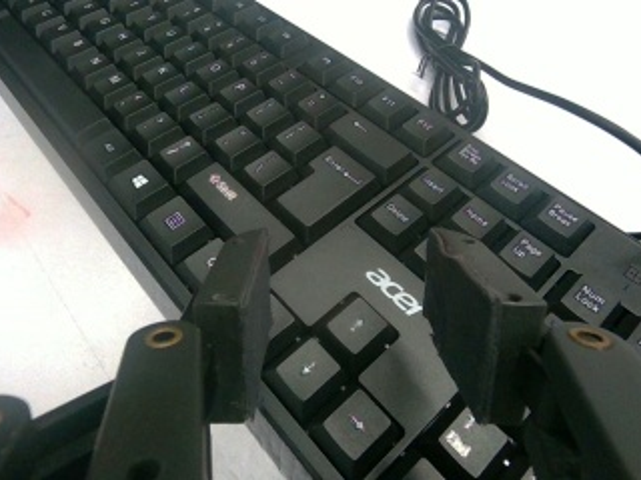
camera to the spot at pixel 271,341 distance pls
Roughly is fine. Say it as you would aloud. Twelve centimetres
Guess how far the spot at pixel 217,333 is from the lens. Roughly is fine. Say it as you would aloud. Seven centimetres
From this vantage point, how far off is the spot at pixel 55,395? Roughly is fine. Say it as you would aloud. Thirteen centimetres
The spot at pixel 557,395 and the spot at pixel 227,43: which is further from the camera? The spot at pixel 227,43
How far is the spot at pixel 555,201 from the spot at pixel 557,395? Roughly is fine. Say it as you would aloud. Eleven centimetres
Find the difference in distance from the camera, the spot at pixel 9,167 versus the spot at pixel 555,201. Roughly is fine. Say it as you would aloud. Three centimetres
What's the distance between the spot at pixel 271,341 and the spot at pixel 227,43? Roughly is fine. Say it as you would aloud. Fifteen centimetres
